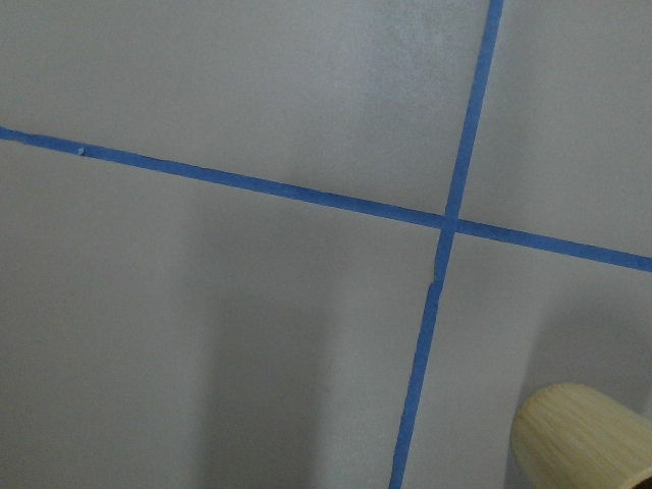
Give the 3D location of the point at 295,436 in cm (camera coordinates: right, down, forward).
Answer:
(-2.3, 14.3, 34.9)

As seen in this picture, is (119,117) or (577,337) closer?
(577,337)

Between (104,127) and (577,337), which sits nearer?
(577,337)

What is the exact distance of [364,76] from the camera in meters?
0.352

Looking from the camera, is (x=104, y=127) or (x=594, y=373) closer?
(x=594, y=373)

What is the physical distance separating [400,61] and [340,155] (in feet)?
0.271

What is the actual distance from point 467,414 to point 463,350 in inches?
1.79

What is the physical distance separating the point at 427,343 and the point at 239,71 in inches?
9.76

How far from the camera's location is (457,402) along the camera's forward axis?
341mm

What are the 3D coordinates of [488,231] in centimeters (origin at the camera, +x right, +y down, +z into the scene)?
(11.7, -0.8, 34.3)

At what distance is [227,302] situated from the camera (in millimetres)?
355

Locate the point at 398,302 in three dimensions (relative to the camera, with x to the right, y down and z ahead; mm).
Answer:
(53, 43, 346)

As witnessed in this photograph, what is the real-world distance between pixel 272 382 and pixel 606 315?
0.246 m

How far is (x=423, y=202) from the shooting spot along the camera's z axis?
347 mm

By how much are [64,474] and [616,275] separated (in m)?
0.437

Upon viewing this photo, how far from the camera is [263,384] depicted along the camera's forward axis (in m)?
0.352

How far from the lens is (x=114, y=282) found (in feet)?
1.186

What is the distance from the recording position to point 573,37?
13.47 inches

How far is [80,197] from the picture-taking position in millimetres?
365

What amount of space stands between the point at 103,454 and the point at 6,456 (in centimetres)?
7.9

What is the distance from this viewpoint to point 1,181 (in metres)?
0.371
